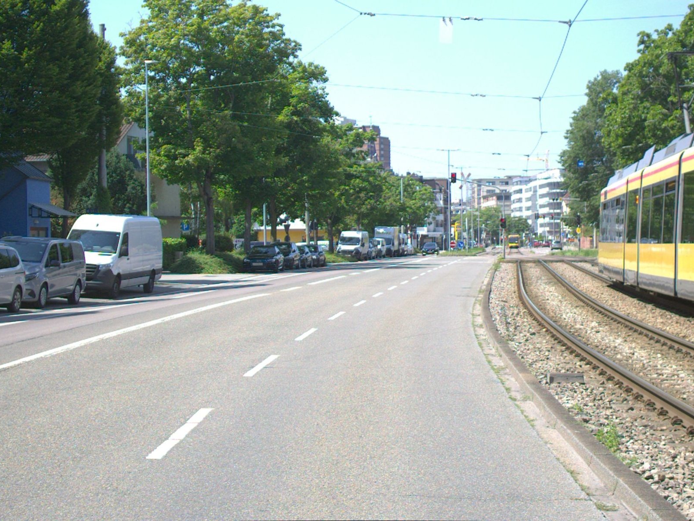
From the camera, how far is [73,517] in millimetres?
8136

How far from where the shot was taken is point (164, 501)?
867 centimetres

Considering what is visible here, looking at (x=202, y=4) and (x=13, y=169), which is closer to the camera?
(x=13, y=169)

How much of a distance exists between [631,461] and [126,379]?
7.19 m

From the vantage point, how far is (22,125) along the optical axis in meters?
50.3

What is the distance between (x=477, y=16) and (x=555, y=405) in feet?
58.7

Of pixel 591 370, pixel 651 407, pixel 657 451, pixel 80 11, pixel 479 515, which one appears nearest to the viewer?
pixel 479 515

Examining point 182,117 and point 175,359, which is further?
point 182,117

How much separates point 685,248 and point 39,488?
20.9 metres

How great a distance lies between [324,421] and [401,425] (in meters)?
0.65

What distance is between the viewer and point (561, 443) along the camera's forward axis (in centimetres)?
1128

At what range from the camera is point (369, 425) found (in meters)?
12.1

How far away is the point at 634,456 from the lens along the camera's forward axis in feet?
33.5

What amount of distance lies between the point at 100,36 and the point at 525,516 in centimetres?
4702

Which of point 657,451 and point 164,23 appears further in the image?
point 164,23

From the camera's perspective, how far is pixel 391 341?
851 inches

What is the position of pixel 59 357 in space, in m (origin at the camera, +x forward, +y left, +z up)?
(19.06, 3.68, -1.23)

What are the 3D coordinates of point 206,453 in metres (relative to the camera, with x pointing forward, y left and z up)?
(10.46, 0.99, -1.35)

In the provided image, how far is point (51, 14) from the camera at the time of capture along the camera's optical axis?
49.3 metres

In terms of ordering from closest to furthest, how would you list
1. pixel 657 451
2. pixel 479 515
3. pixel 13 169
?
pixel 479 515 < pixel 657 451 < pixel 13 169

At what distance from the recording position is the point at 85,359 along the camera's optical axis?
18.5m

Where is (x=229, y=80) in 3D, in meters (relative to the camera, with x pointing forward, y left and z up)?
(78.24, 6.17, 9.40)

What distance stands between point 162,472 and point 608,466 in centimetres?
287
